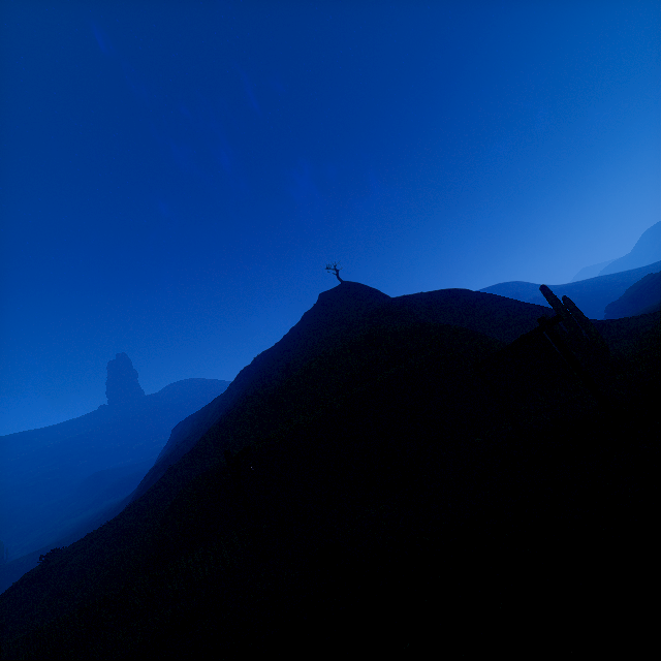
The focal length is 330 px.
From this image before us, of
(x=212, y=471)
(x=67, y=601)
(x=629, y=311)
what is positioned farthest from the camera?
(x=629, y=311)

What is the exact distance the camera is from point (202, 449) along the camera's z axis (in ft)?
85.6

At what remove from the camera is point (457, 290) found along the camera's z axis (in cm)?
3494

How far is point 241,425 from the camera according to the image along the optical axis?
2136 cm

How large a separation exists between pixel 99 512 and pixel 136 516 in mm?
61592

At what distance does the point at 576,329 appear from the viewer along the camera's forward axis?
14234 millimetres

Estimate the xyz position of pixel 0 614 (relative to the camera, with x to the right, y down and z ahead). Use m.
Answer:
(-18.58, 15.96, 18.61)

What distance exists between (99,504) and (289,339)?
7387 cm

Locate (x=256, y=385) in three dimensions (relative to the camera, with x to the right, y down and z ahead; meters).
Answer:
(-8.22, 6.15, 36.78)

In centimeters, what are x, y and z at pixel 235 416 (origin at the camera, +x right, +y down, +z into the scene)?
(-689, 629, 2409)

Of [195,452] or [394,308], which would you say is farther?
[394,308]

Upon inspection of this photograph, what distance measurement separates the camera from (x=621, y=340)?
69.7 feet

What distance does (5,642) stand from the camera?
12.8 m

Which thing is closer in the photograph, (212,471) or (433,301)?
(212,471)

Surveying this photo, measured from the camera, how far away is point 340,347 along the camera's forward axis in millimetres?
19172

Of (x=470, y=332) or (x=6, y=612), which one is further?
(x=6, y=612)

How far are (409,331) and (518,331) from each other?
49.4ft

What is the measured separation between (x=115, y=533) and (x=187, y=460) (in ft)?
20.1

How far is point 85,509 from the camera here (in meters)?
79.3

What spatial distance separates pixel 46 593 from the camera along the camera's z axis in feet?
62.0

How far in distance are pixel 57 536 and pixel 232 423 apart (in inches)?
2959

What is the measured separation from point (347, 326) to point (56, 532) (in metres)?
85.9

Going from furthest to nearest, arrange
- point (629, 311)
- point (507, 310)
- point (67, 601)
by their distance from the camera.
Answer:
1. point (629, 311)
2. point (507, 310)
3. point (67, 601)
